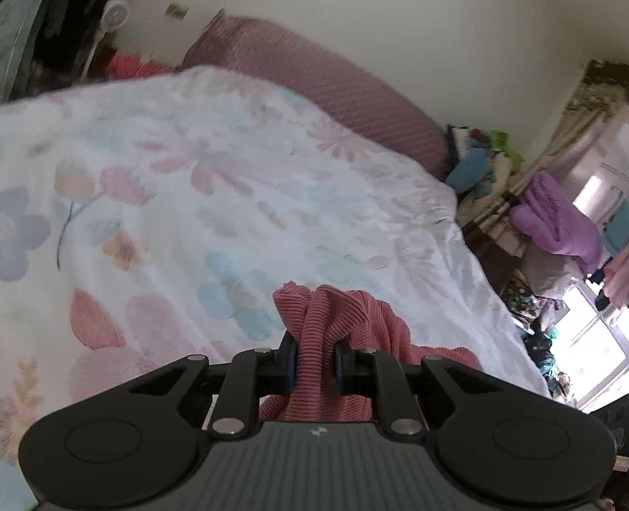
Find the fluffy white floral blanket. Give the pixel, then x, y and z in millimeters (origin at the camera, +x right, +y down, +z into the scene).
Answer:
(195,206), at (-218, -91, 522)

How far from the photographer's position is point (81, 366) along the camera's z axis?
0.208 metres

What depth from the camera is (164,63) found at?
1.654 metres

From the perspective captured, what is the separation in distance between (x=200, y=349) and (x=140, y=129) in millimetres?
607

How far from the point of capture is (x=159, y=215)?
44.5cm

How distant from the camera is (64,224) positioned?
30.9 centimetres

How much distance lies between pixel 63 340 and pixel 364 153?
1487 mm

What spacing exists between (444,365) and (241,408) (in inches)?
2.54

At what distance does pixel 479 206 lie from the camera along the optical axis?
5.800 ft

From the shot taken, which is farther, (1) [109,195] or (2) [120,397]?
(1) [109,195]

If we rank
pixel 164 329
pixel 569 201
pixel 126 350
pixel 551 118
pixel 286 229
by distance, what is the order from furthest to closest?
pixel 551 118 > pixel 569 201 > pixel 286 229 > pixel 164 329 > pixel 126 350

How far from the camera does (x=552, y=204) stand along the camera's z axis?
1.327 meters

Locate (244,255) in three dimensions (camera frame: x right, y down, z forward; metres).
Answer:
(-0.116, 0.000, 0.494)

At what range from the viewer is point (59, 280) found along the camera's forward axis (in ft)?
0.836

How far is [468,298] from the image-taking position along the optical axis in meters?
0.928

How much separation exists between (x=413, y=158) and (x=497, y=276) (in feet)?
2.993

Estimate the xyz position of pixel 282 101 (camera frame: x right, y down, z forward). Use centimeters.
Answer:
(-16.1, -78.1, 139.5)

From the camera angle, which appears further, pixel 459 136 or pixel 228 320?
pixel 459 136
